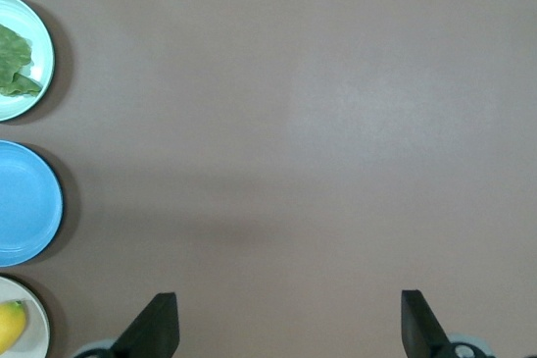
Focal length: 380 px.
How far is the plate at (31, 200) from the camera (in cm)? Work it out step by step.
Actual span: about 16.5 cm
Opposite edges: (31, 151), (31, 257)
Span in pixels = 257 - 151 = 106 px
Depth = focal length * actual span / span in pixels = 380 * 16.5 / 106 = 59.2 cm
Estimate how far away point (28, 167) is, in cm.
59.1
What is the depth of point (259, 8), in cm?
59.9
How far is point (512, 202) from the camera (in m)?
0.619
